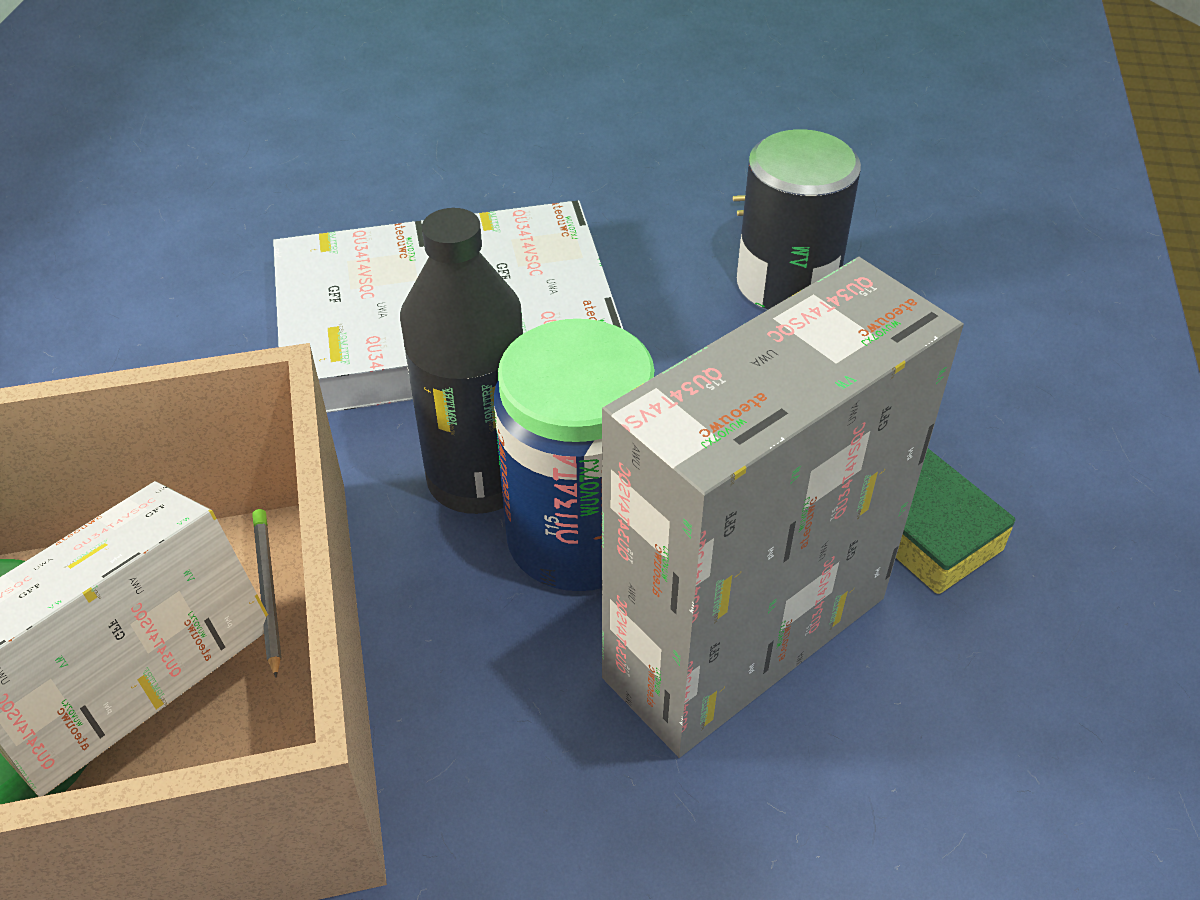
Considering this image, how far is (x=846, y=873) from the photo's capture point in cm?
57.9

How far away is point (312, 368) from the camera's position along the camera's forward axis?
0.65m

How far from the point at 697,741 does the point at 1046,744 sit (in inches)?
7.17

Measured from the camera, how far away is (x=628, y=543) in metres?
0.54

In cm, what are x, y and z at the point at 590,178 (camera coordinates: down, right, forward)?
(-22.0, -0.8, 97.2)

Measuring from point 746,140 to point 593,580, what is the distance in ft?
1.59

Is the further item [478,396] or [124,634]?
[478,396]

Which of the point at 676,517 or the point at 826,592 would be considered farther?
the point at 826,592

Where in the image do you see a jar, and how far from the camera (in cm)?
(560, 443), 60.3 cm

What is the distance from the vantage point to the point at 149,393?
64.5cm

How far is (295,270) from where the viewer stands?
2.766ft

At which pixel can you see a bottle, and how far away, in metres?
(458,360), 0.639 metres

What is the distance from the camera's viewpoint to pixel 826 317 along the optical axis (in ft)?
1.76

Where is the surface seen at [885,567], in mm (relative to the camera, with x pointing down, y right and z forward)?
(64, 157, 659)

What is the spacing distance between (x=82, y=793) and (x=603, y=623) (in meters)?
0.25

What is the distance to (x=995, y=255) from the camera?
90.3 centimetres

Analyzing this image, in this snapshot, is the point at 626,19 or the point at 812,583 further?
the point at 626,19

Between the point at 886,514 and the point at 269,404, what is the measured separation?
340mm

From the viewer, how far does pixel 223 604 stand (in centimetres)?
60.1
